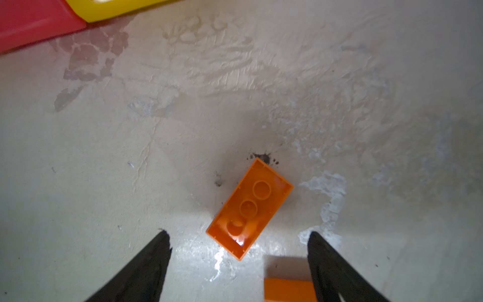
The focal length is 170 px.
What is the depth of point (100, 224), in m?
0.154
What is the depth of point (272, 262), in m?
0.135
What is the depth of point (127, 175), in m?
0.150
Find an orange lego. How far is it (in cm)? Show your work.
Pixel: (260, 193)
Opposite edges: (222, 246), (275, 172)
Span in the image = sqrt((275 - 222)^2 + (246 - 172)^2) = 91 px
Real span: about 6.5 cm
Distance from the camera = focal length * real span / span in the image = 170 * 6.5 / 91 = 12.1 cm
